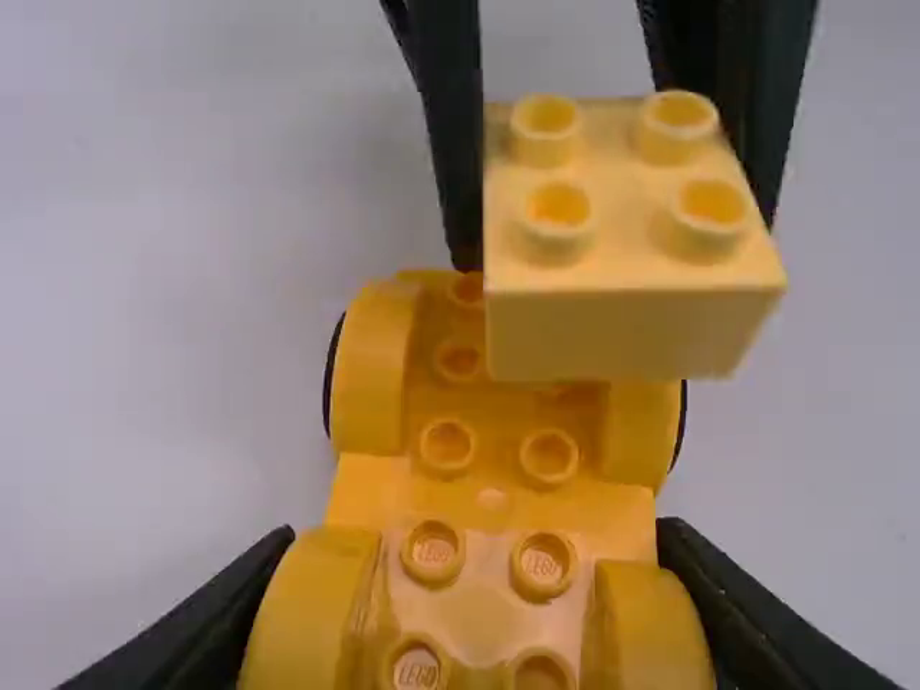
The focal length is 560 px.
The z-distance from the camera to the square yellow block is 63 mm.
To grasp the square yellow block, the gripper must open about 31 mm.
